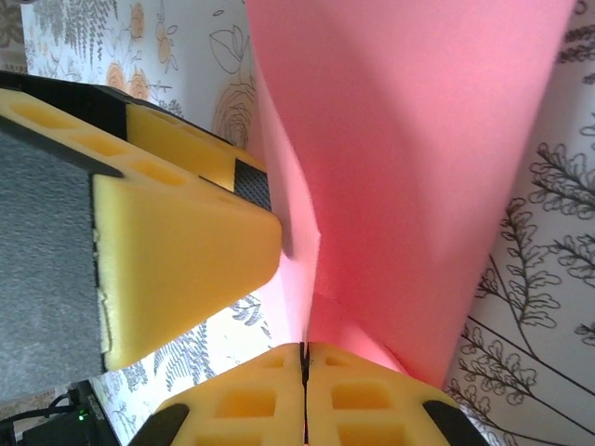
### Quick one: depth of the surface at (300, 19)? Give it in centimetres.
10.9 cm

### If you measured from the camera, would the surface at (509, 197) or the surface at (223, 83) be closer?
The surface at (509, 197)

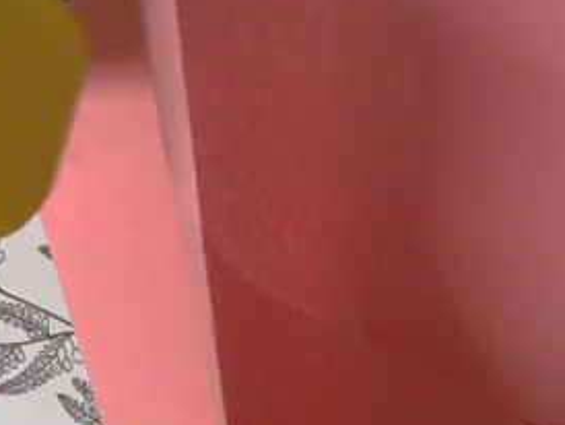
### Quick one: depth of the surface at (561, 376)? Give it in centimetres.
8.8 cm

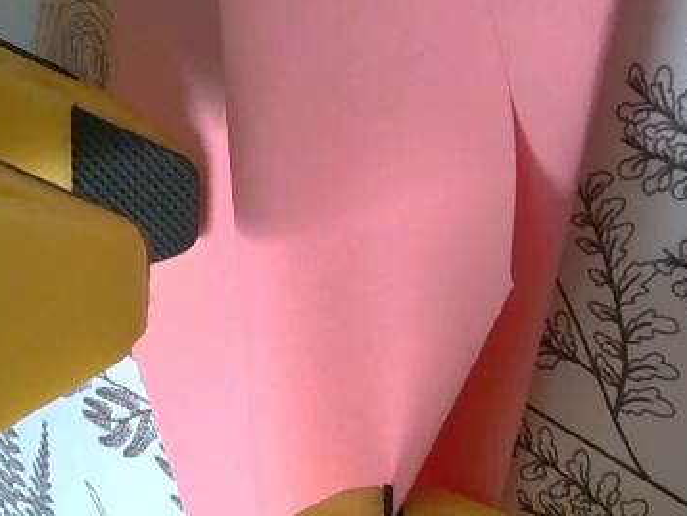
### Quick one: depth of the surface at (260, 470)? Give it in centimetres.
11.8 cm

